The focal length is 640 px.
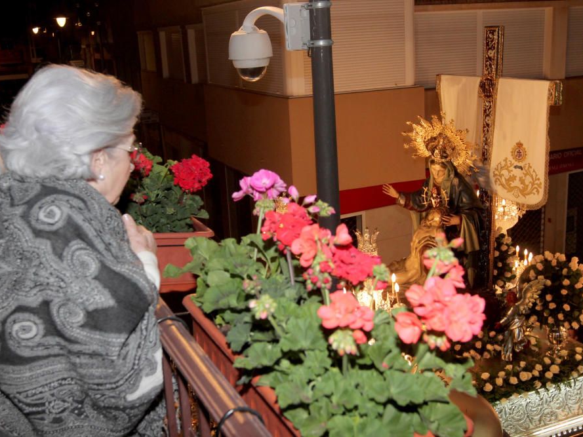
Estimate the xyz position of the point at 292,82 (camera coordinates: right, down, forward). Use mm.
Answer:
(8, -1619, 7656)

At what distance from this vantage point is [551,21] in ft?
30.5

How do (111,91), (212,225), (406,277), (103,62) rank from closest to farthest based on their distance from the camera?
(111,91) < (406,277) < (212,225) < (103,62)

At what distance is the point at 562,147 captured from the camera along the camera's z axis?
9.80 m

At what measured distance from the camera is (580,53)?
9.75m

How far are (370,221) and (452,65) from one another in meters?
2.51

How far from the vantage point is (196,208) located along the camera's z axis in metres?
3.37

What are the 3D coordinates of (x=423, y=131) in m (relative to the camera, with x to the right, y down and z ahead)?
(1.20, -0.79, 5.85)

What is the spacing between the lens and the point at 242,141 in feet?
30.9

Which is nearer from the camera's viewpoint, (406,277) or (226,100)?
(406,277)

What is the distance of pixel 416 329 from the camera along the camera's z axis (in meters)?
1.17

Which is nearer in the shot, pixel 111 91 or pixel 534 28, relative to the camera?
pixel 111 91

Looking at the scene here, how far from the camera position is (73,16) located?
19.8 metres

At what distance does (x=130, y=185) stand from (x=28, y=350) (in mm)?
1993

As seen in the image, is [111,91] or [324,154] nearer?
[111,91]

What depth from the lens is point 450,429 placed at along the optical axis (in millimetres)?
1269

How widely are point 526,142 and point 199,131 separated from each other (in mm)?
6797

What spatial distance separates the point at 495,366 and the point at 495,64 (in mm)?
2915

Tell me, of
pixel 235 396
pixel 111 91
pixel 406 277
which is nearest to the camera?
pixel 235 396

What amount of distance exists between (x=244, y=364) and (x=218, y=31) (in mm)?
8957

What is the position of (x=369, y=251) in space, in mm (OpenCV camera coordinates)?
(827, 347, 6798)

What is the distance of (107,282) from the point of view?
1368 mm

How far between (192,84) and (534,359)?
27.1 ft
